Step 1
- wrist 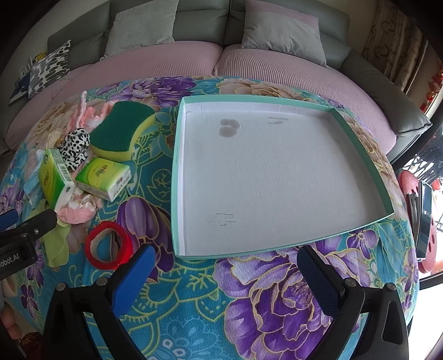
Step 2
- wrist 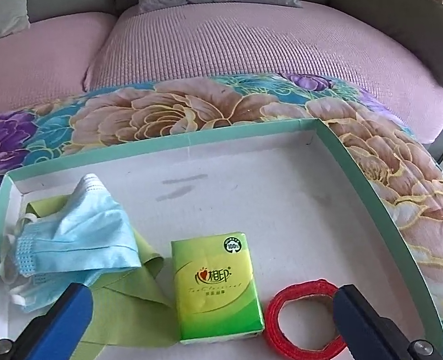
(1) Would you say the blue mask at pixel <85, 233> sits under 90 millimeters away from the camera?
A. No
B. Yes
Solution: A
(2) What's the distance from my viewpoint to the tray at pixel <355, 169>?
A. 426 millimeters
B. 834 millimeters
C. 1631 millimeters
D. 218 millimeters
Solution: D
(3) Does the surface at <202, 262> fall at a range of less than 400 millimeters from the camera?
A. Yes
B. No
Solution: A
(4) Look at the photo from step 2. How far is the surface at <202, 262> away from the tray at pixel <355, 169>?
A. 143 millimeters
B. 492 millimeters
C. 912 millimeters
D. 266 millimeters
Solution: A
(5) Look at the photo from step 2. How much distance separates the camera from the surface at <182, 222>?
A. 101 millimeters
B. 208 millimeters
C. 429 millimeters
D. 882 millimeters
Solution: B
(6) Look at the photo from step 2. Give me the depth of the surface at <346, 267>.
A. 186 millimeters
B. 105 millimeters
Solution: A
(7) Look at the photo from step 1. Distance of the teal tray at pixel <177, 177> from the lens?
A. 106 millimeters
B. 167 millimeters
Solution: B
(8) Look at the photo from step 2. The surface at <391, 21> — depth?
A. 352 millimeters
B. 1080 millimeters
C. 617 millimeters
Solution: C
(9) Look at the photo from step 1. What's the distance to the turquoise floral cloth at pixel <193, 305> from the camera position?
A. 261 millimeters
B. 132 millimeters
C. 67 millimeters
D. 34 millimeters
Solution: B
